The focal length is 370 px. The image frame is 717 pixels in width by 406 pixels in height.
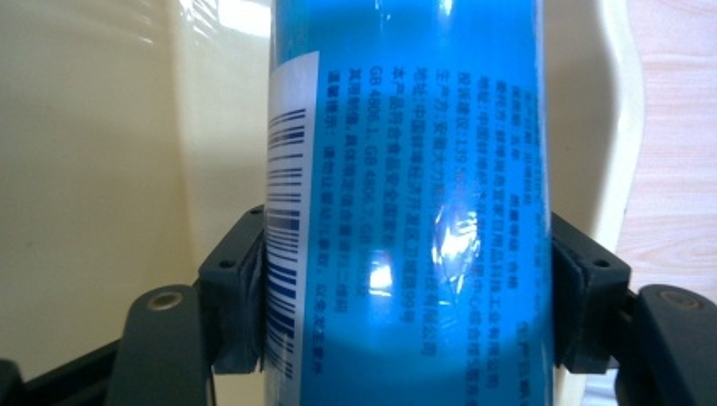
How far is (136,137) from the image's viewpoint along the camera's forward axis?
0.562 feet

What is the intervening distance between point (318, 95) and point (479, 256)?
3.7 cm

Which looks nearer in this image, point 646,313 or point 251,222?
point 646,313

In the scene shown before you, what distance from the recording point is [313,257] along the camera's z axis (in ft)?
0.204

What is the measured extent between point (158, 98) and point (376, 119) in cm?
17.6

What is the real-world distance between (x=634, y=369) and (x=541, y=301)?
1.9 cm

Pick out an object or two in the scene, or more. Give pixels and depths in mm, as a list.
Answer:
- can (406, 210): 58 mm

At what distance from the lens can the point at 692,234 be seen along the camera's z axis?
31.6 cm

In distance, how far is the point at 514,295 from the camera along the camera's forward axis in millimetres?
61

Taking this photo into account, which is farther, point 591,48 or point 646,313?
point 591,48

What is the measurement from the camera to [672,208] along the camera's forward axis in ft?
0.997

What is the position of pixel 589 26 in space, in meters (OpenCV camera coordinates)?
(0.065, -0.050, 0.102)

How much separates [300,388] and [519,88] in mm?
64

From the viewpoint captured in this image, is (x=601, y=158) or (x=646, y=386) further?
(x=601, y=158)

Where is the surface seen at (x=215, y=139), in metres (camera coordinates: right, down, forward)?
(-0.089, -0.040, 0.227)

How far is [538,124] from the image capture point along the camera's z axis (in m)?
0.066

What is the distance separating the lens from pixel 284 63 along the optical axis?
6.7 centimetres

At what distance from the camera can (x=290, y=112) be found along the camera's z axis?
0.066 meters
